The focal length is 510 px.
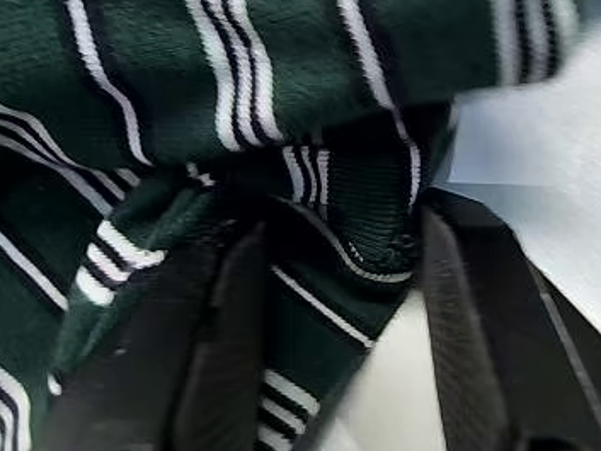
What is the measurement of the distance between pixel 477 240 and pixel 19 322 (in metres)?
0.082

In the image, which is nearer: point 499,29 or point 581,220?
point 499,29

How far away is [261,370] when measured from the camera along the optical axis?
9.1 centimetres

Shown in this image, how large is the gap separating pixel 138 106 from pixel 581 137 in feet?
0.269

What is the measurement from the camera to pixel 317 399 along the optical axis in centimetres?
9.8

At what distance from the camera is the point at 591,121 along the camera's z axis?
9.8cm

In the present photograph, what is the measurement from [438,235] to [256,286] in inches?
1.19

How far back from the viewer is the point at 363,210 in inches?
3.64

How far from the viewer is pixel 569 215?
0.097 meters

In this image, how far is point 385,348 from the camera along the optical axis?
9.9cm

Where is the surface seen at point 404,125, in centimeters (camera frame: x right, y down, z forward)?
(1.7, -1.7, 8.5)

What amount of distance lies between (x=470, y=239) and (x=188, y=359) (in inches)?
1.67

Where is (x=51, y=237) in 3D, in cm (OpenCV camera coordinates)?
(-4.6, 0.2, 9.7)

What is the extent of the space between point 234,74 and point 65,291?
0.181ft

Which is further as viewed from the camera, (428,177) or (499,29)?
(428,177)

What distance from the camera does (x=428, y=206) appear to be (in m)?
0.084

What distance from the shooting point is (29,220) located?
0.312ft

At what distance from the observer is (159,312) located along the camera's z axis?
6.7 centimetres

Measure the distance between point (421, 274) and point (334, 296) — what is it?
1.7cm

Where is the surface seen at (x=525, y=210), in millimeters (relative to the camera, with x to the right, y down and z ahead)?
(44, -3, 101)
